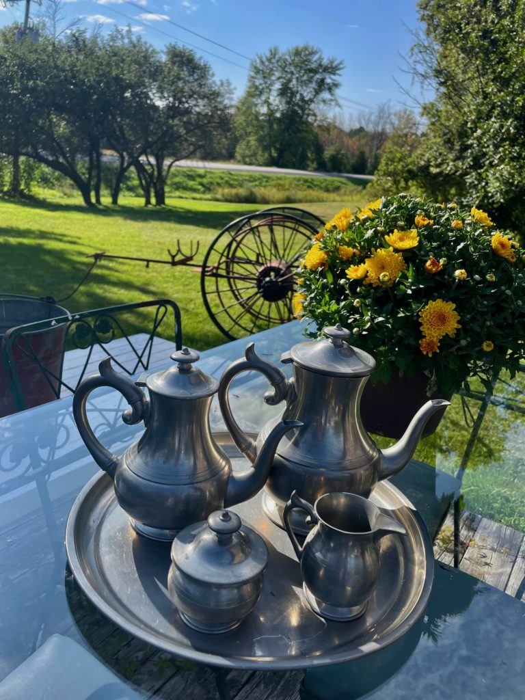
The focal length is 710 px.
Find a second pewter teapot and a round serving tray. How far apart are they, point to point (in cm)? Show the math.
Second pewter teapot: at (321, 426), depth ≈ 80.5 cm
Round serving tray: at (279, 604), depth ≈ 75.7 cm
Difference in the image plane ≈ 19.1 cm
Depth difference = 80.5 - 75.7 = 4.8 cm
Straight-line distance = sqrt(difference in the image plane^2 + depth difference^2) = sqrt(19.1^2 + 4.8^2) = 19.7 cm
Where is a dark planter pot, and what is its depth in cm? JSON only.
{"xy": [398, 405], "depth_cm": 114.1}
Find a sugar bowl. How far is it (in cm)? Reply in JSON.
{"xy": [217, 573], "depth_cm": 67.6}
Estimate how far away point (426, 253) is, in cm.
105.4
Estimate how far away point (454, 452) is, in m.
1.476
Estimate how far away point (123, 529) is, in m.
0.855
